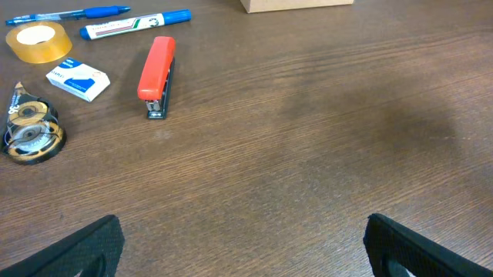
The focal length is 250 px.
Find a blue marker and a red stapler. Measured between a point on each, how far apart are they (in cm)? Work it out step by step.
Blue marker: pixel (93, 31), depth ≈ 29.9 cm
Red stapler: pixel (155, 85), depth ≈ 22.0 cm
Gap across the image ≈ 13.3 cm
Depth gap = 29.9 − 22.0 = 7.9 cm
Straight-line distance = √(gap across the image² + depth gap²) = √(13.3² + 7.9²) = 15.5 cm
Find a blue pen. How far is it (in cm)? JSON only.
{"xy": [100, 11], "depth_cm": 32.9}
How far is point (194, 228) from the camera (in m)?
0.194
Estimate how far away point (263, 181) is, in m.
0.222
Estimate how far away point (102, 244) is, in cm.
8.3
